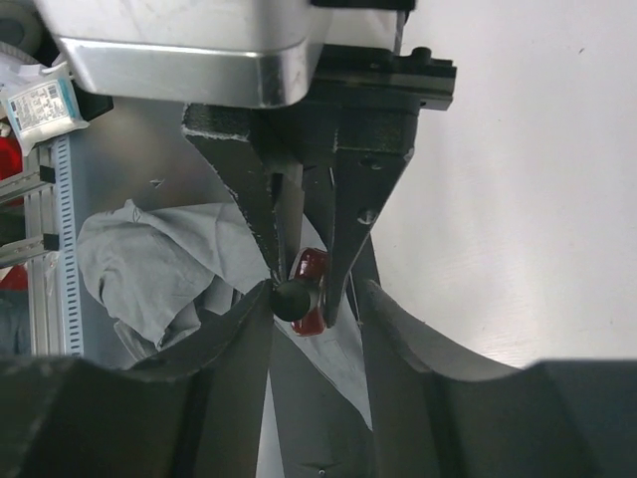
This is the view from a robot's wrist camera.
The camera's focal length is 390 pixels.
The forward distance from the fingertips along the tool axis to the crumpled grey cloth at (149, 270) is 19.3 cm.
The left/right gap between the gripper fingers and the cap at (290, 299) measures 0.9 cm left.
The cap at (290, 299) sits 14.2 cm from the camera.
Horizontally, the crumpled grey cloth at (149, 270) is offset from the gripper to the left.
